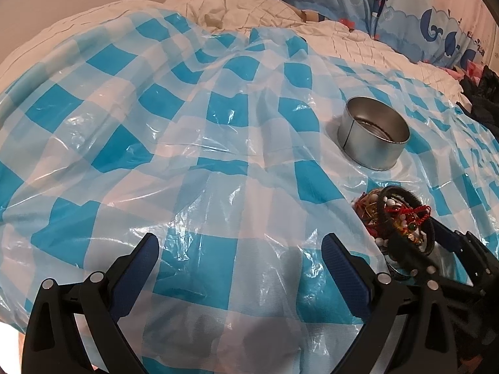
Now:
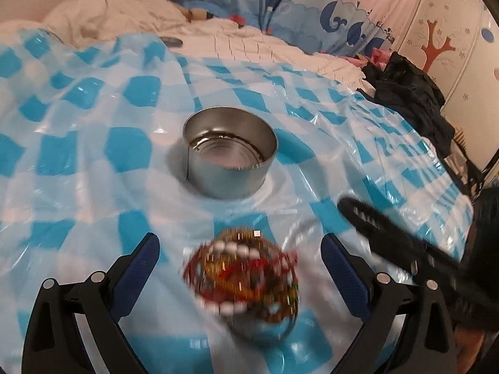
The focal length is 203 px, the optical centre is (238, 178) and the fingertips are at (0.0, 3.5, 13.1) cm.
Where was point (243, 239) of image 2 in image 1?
[395, 193]
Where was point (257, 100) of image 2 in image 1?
[386, 99]
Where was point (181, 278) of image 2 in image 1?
[354, 213]
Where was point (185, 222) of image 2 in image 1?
[350, 176]
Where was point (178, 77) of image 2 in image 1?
[323, 69]
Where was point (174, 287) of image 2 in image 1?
[347, 219]
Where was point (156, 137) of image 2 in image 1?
[315, 113]
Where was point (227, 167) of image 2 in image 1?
[382, 140]
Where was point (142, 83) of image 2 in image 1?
[295, 68]
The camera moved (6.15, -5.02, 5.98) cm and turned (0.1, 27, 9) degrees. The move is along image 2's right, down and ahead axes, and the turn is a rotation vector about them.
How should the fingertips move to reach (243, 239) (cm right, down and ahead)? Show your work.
Same point in image 1: (395, 193)
Lens distortion: large, but it mostly cancels out here
Without the rotation = (395, 193) rotated by (-0.1, -27, -9) degrees = (277, 177)
Parallax in y = 177 - 239 = -62 px
Pixels from centre = 177 - 178 = -1 px
Depth = (focal length · move down - pixels from centre · move ahead) / parallax = (203 · (-5.02) - (-1) · 5.98) / (-62) = (-1019.06 - (-5.98)) / (-62) = -1013.08 / (-62) = 16.3 cm
Right of the camera ≈ 0.4 cm
Down from the camera ≈ 5.1 cm
From the fingertips = (right, down, depth) - fingertips = (0.4, 5.1, 16.3) - (0.0, 3.5, 13.1) = (0.4, 1.6, 3.2) cm
Would closing now pinch that exact spot? no
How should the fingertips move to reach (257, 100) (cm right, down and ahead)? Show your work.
Same point in image 1: (386, 99)
Lens distortion: too large to triangulate
Depth ≈ 31.5 cm
Right of the camera ≈ 3.1 cm
Down from the camera ≈ -12.8 cm
From the fingertips = (right, down, depth) - fingertips = (3.1, -12.8, 31.5) - (0.0, 3.5, 13.1) = (3.1, -16.3, 18.4) cm
Would closing now pinch that exact spot? no
